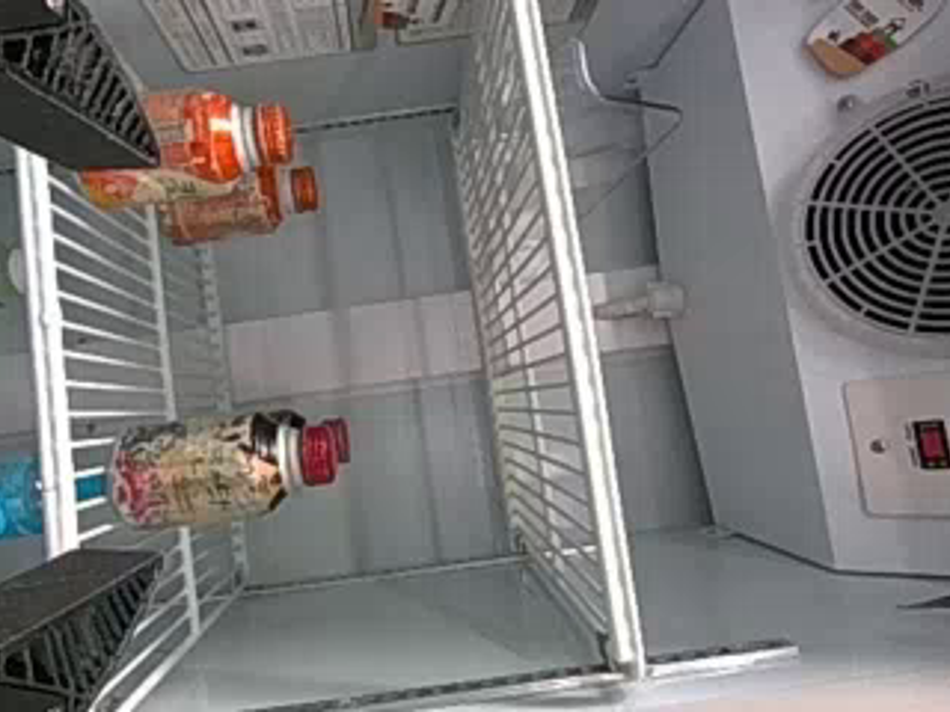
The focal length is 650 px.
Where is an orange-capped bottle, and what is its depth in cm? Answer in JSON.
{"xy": [221, 140], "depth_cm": 38.2}
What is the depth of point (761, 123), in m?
0.484
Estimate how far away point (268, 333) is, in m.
0.680
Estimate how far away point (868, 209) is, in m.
0.437
